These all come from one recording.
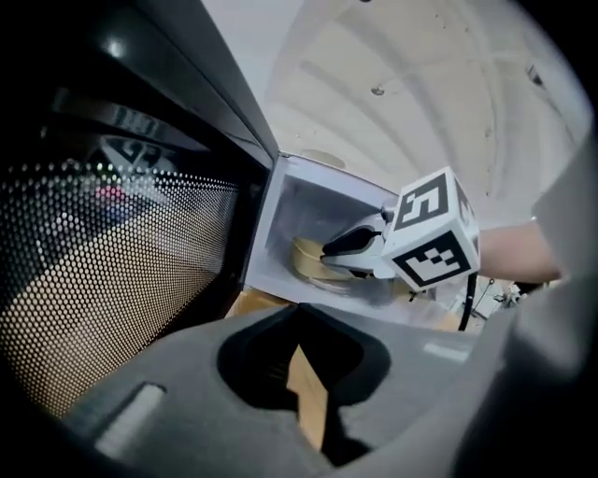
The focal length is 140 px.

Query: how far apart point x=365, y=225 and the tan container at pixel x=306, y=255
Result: around 12.3cm
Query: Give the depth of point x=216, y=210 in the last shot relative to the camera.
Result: around 11.5cm
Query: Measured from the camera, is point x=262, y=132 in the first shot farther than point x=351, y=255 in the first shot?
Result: no
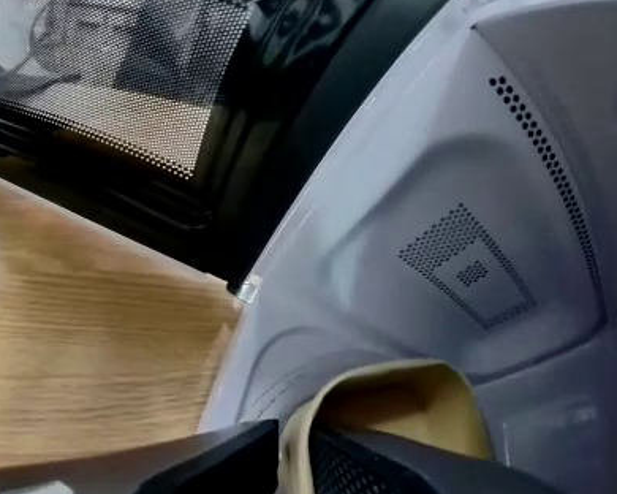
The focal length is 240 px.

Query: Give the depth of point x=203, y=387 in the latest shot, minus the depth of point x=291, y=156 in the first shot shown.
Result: -5.2cm
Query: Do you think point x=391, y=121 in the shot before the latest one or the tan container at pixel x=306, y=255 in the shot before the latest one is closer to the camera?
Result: the tan container at pixel x=306, y=255 in the shot before the latest one
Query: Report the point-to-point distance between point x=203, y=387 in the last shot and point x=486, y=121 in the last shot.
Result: around 21.5cm
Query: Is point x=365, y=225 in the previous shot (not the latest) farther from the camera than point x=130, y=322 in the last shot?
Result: yes
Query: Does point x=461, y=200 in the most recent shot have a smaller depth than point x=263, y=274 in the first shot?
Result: yes
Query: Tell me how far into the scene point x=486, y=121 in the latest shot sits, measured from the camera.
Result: around 8.0cm
